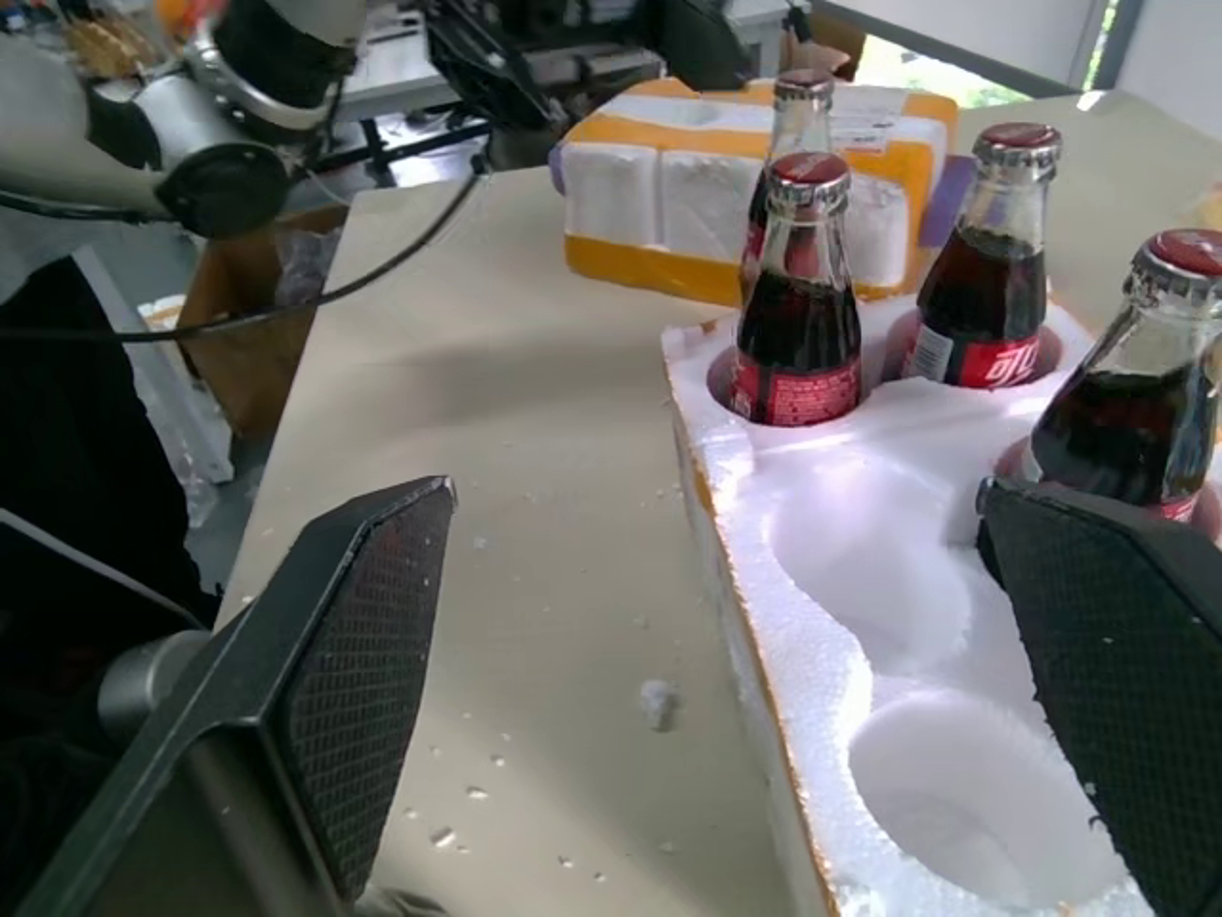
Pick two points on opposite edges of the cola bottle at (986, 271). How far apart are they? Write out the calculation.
True size: about 9.7 cm
Edge pixels: (966, 386), (1014, 123)
Size in the image = sqrt((1014 - 966)^2 + (386 - 123)^2) = 267 px
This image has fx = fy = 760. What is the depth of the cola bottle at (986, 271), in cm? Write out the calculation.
Depth = focal length * true size / size in the image = 760 * 9.7 / 267 = 27.6 cm
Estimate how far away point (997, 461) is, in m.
0.27
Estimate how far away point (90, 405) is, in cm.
82.0
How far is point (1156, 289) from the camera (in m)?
0.20
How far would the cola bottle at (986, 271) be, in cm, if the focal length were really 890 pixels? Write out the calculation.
Depth = focal length * true size / size in the image = 890 * 9.7 / 267 = 32.3 cm
